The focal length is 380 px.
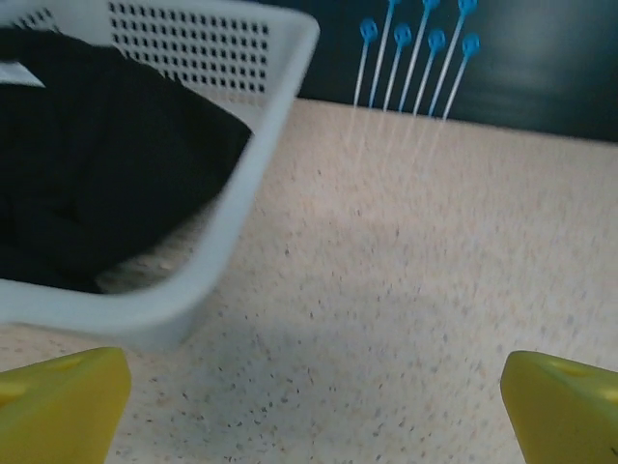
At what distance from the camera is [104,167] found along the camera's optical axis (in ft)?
0.776

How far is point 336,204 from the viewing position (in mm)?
330

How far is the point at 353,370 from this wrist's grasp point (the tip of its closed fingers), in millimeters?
145

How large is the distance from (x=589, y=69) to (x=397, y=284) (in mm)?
341

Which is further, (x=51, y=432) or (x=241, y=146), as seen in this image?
(x=241, y=146)

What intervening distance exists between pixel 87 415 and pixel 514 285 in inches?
11.34

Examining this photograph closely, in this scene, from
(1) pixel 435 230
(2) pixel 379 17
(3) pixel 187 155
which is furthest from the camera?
(2) pixel 379 17

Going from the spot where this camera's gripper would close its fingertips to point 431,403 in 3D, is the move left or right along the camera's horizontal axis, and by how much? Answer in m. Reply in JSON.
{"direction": "right", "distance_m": 0.070}

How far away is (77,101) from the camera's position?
24.9 cm

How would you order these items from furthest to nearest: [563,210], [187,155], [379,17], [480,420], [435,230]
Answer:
[379,17] > [563,210] > [435,230] > [187,155] > [480,420]

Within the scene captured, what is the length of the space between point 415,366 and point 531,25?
1.199 feet

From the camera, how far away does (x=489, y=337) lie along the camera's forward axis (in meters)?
0.250

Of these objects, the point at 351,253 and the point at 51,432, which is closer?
the point at 51,432

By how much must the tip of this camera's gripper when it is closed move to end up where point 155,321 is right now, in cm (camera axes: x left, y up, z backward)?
(5.3, 0.4, -3.4)

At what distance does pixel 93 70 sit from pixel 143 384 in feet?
0.732

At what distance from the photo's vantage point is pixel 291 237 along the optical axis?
29.7cm

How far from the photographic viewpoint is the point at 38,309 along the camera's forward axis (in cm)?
12.4

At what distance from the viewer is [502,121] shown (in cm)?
45.0

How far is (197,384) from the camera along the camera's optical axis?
0.699 feet

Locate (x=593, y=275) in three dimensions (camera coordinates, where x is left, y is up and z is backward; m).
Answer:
(-0.228, -0.035, -0.297)

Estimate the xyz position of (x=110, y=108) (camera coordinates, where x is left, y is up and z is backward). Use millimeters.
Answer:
(138, 86, -260)

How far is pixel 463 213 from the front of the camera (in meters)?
0.336

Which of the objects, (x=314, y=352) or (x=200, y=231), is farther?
(x=200, y=231)

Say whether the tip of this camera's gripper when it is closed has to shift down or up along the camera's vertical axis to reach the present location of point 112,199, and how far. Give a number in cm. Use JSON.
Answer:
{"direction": "up", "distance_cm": 5.4}

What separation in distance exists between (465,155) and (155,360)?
35.4 cm

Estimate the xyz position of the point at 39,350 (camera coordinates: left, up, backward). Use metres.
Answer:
(0.158, -0.070, -0.218)

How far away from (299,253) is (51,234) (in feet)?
0.521
